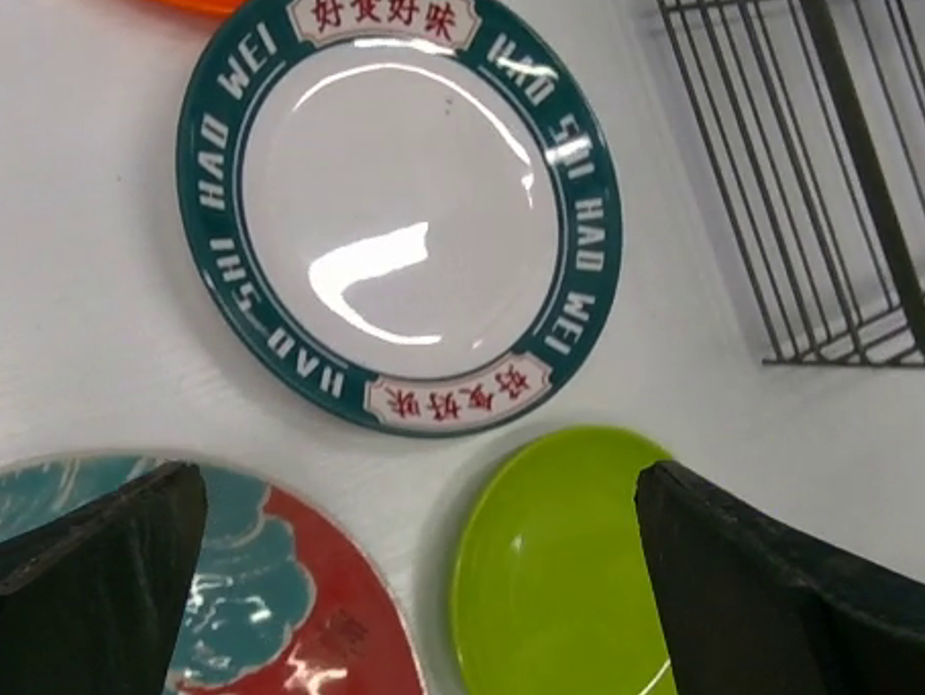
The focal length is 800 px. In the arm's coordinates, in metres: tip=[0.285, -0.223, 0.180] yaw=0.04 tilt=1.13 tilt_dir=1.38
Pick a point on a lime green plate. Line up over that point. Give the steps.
Lime green plate: at (559, 643)
Going straight down, the gripper lands at: (249, 504)
Error right in the image ≈ 0.142 m
Error up in the image ≈ -0.058 m
Image right, in the arm's axes = (cos(yaw), sin(yaw)) = (cos(0.04), sin(0.04)) = (0.999, 0.040)
Image up, in the arm's axes = (-sin(yaw), cos(yaw)) = (-0.040, 0.999)
Move = error right × image right + error up × image up = 0.142 × (0.999, 0.040) + (-0.058) × (-0.040, 0.999) = (0.144, -0.052) m
Target = tip + move = (0.285, -0.223) + (0.144, -0.052) = (0.429, -0.275) m
Distance to move = √(0.144² + (-0.052)²) = 0.153 m
Lined up to begin with (within 0.02 m)? 0.153 ≥ 0.02, so no
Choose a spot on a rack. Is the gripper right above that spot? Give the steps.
Rack: at (866, 157)
Going straight down, the gripper lands at: (249, 504)
Error right in the image ≈ 0.228 m
Error up in the image ≈ 0.141 m
Image right, in the arm's axes = (cos(yaw), sin(yaw)) = (cos(0.04), sin(0.04)) = (0.999, 0.040)
Image up, in the arm's axes = (-sin(yaw), cos(yaw)) = (-0.040, 0.999)
Move = error right × image right + error up × image up = 0.228 × (0.999, 0.040) + 0.141 × (-0.040, 0.999) = (0.222, 0.150) m
Target = tip + move = (0.285, -0.223) + (0.222, 0.150) = (0.507, -0.073) m
Distance to move = √(0.222² + 0.150²) = 0.268 m
Lined up (within 0.02 m)? 0.268 ≥ 0.02, so no
